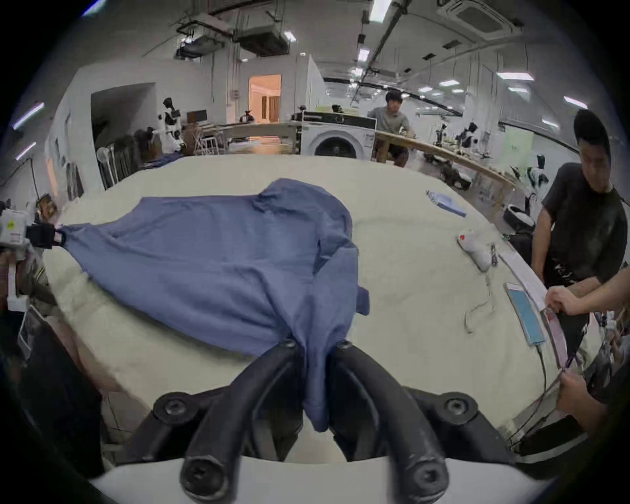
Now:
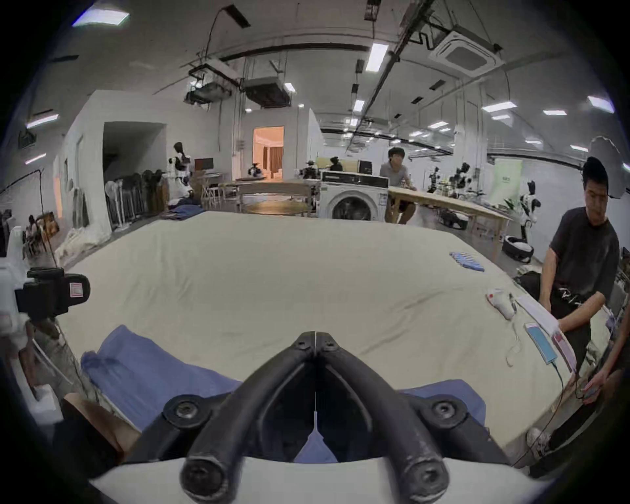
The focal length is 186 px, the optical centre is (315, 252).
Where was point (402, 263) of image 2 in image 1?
[357, 191]
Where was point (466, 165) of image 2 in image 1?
[473, 125]
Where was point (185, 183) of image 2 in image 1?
[176, 137]
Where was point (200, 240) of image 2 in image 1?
[166, 179]
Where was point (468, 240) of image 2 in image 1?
[468, 201]
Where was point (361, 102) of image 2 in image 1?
[366, 52]
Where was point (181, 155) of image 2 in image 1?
[171, 109]
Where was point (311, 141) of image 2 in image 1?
[311, 89]
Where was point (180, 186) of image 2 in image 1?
[171, 140]
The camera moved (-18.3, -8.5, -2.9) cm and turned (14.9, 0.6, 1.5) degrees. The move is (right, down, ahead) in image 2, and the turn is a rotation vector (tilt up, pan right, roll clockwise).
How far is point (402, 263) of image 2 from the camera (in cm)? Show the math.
Match in image 1: (357, 191)
Lens distortion: too large to triangulate
Depth: about 60.7 cm
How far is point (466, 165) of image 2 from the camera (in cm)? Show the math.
Match in image 1: (473, 125)
Lens distortion: too large to triangulate
Depth: about 296.4 cm
